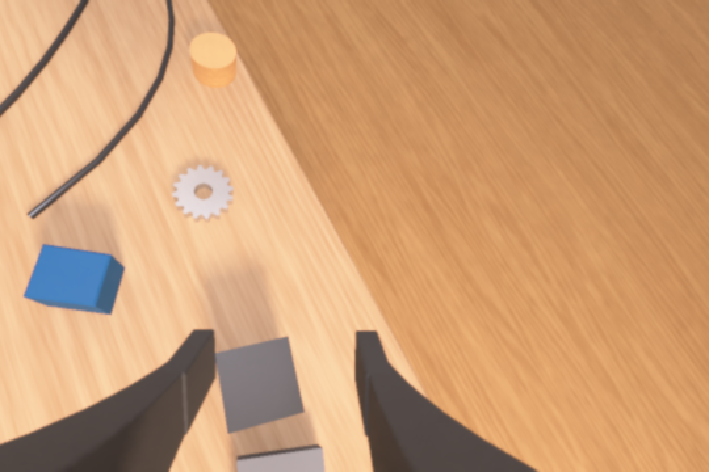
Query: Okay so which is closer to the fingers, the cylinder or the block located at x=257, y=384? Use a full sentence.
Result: Considering the cylinder and the block located at x=257, y=384, the one nearest the gripper tips turns out to be the block.
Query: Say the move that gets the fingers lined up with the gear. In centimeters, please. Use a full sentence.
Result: Aligning the claw with the gear in the end effector's frame takes 6.6 centimeters to the left and 3.6 centimeters up.
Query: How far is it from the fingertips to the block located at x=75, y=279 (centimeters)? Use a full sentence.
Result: The gap from the gripper tips to the block located at x=75, y=279 is around 15.8 centimeters.
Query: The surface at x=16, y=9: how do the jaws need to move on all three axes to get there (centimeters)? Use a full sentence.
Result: The displacement from the fingertips to the surface at x=16, y=9 in the end-effector frame is 22.6 centimeters to the left, 18.5 centimeters up and 21.4 centimeters forward.
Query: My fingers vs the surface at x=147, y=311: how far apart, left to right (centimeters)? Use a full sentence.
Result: The side-to-side move that centers the gripper on the surface at x=147, y=311 is 9.8 centimeters to the left.
